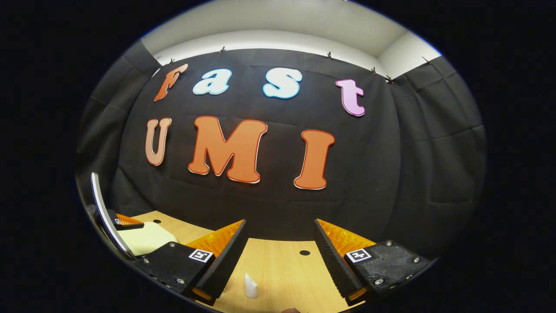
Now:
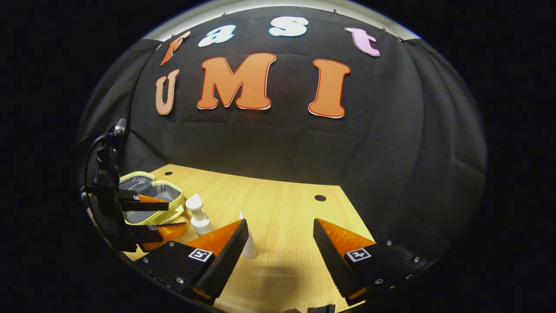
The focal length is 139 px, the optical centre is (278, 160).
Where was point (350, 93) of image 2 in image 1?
[332, 163]
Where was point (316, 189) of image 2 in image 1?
[301, 245]
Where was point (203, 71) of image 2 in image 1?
[196, 130]
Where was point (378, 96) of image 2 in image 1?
[358, 161]
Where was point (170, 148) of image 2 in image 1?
[158, 198]
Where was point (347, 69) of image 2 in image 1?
[332, 139]
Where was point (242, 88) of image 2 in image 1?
[233, 159]
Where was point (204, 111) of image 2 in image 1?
[195, 175]
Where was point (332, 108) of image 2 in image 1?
[315, 181]
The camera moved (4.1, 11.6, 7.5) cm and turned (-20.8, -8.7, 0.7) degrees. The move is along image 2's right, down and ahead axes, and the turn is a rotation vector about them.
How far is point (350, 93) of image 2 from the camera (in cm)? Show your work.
Same point in image 1: (332, 163)
Lens distortion: too large to triangulate
Depth ≈ 44.9 cm
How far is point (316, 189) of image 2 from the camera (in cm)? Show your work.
Same point in image 1: (301, 245)
Lens distortion: too large to triangulate
Depth ≈ 60.5 cm
